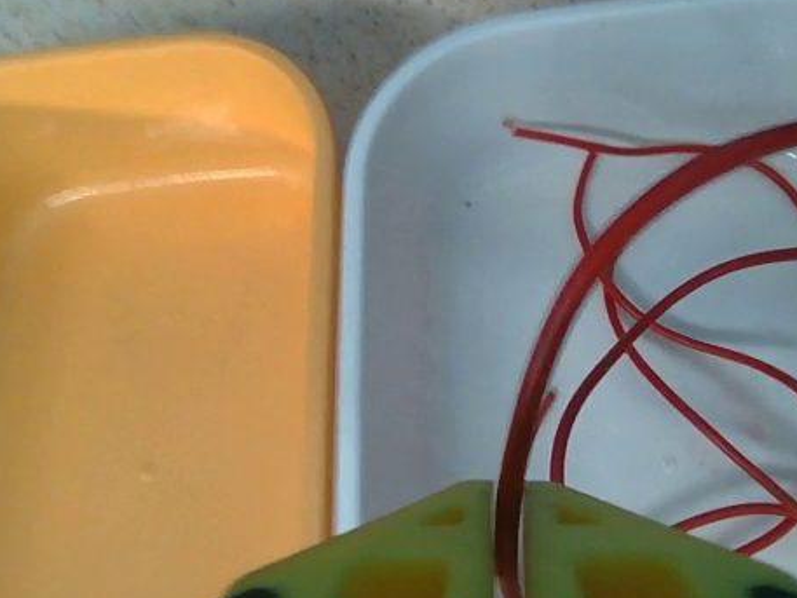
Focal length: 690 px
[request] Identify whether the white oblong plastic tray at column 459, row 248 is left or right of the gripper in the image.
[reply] left
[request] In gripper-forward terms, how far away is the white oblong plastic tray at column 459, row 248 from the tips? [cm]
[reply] 14.2
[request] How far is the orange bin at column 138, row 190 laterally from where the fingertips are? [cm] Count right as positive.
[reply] -13.8
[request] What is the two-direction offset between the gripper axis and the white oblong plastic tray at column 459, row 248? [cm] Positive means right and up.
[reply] -1.6, -2.6
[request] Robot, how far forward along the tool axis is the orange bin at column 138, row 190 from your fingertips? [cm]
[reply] 17.2
